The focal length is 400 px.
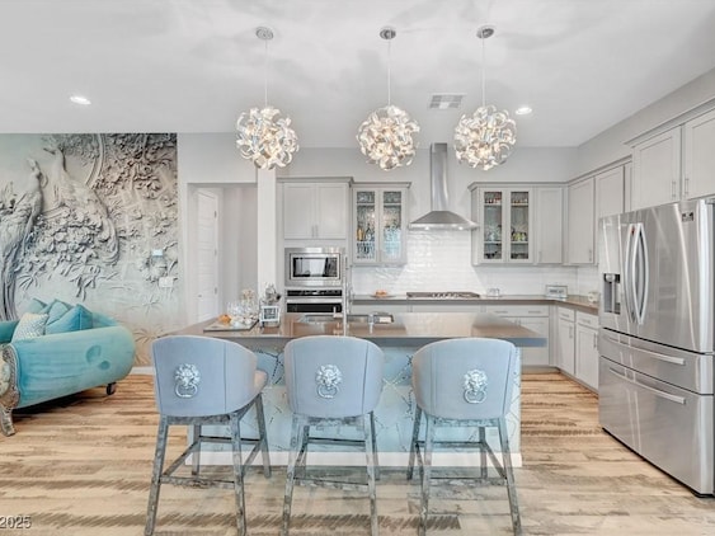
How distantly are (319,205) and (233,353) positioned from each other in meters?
3.04

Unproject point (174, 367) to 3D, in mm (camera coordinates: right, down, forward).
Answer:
(-872, 476, 1933)

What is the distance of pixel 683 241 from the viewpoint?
2.34 meters

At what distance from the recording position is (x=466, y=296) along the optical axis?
4.92 metres

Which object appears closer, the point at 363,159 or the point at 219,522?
the point at 219,522

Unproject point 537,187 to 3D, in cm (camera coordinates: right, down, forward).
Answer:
(224, -100, 493)

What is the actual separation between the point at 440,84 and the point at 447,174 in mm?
1982

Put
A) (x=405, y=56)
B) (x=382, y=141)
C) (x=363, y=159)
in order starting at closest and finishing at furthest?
(x=382, y=141), (x=405, y=56), (x=363, y=159)

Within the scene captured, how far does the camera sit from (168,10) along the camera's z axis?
2.36m

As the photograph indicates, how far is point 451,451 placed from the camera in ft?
8.42

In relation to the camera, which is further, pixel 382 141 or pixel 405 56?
pixel 405 56

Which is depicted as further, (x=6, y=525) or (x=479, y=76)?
(x=479, y=76)

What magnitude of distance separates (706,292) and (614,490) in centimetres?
128

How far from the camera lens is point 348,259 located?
4956 mm

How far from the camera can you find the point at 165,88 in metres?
3.39

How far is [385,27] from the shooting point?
247 cm

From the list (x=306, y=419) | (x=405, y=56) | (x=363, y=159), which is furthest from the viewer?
(x=363, y=159)

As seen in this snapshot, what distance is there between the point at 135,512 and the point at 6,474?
112 cm

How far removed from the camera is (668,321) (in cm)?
244

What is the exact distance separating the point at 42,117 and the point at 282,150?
3335 millimetres

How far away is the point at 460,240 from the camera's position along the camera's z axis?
527 cm

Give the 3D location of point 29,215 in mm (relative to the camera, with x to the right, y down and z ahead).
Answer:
(-3793, -610, 4721)

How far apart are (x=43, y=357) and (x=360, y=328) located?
111 inches
